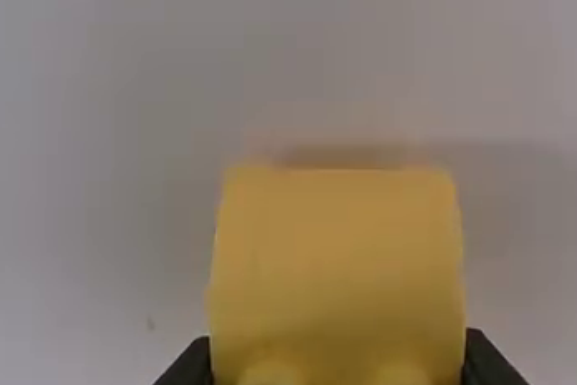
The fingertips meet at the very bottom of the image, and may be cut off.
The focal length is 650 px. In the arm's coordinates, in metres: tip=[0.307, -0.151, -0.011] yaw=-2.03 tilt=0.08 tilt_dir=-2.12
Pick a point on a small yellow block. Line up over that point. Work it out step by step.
Small yellow block: at (337, 254)
Where the gripper would land: (340, 369)
Gap right in the image ≈ -0.001 m
Gap up in the image ≈ 0.022 m
Image right, in the arm's axes = (cos(yaw), sin(yaw)) = (cos(-2.03), sin(-2.03)) = (-0.443, -0.896)
Image up, in the arm's axes = (-sin(yaw), cos(yaw)) = (0.896, -0.443)
Move = gap right · image right + gap up · image up = -0.001 · (-0.443, -0.896) + 0.022 · (0.896, -0.443) = (0.020, -0.009) m
New position = tip + move = (0.307, -0.151) + (0.020, -0.009) = (0.327, -0.160) m
Length of the move = √(0.020² + (-0.009)²) = 0.022 m
Lined up already (within 0.02 m)? 0.022 ≥ 0.02, so no
